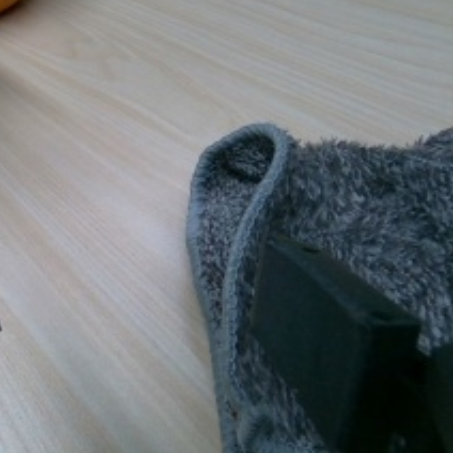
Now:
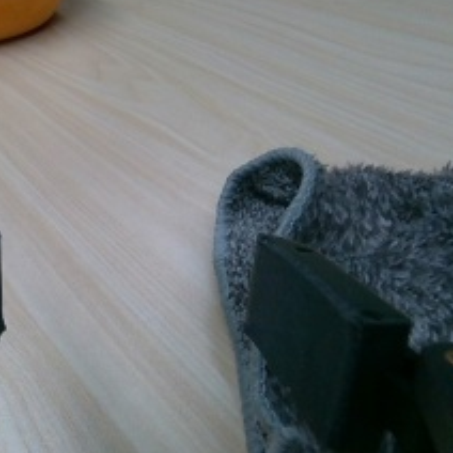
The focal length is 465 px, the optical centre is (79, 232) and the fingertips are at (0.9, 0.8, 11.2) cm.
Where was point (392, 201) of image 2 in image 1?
[364, 177]
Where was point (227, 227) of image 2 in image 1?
[200, 206]
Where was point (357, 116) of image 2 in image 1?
[331, 92]
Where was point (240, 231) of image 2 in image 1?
[213, 210]
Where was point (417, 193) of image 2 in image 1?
[389, 168]
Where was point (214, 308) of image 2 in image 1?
[187, 288]
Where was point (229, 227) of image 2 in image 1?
[202, 206]
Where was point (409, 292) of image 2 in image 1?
[381, 267]
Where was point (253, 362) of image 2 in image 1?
[225, 341]
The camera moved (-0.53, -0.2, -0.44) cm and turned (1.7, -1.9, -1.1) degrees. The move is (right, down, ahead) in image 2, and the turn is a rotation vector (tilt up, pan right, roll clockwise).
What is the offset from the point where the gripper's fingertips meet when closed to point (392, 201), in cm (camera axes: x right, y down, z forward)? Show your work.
Match in image 1: (364, 177)
Lens distortion: small
Corrected for the turn = (364, 177) rotated by (-1.7, 1.9, 1.1) degrees = (386, 196)
Disparity in x = 386 − 392 = -6 px, too small to triangulate
Depth ≈ 16.5 cm
Right of the camera = (x − centre x) × depth / focal length = (392 − 79) × 16.5 / 465 = 11.1 cm
Down from the camera = (y − centre y) × depth / focal length = (201 − 232) × 16.5 / 465 = -1.1 cm
From the fingertips = (right, down, depth) − fingertips = (11.1, -1.1, 16.5) − (0.9, 0.8, 11.2) = (10.2, -1.9, 5.3) cm
Is that point where the fingertips would close? no
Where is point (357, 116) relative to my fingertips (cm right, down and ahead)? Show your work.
Match in image 1: (331, 92)
Lens distortion: small
Corrected for the turn = (331, 92) rotated by (-1.7, 1.9, 1.1) degrees = (352, 109)
Disparity in y = 109 − 116 = -7 px, too small to triangulate
Depth ≈ 23.8 cm
Right of the camera ≈ 14.4 cm
Down from the camera ≈ -6.0 cm
From the fingertips = (right, down, depth) − fingertips = (14.4, -6.0, 23.8) − (0.9, 0.8, 11.2) = (13.5, -6.8, 12.6) cm
Is that point where the fingertips would close? no
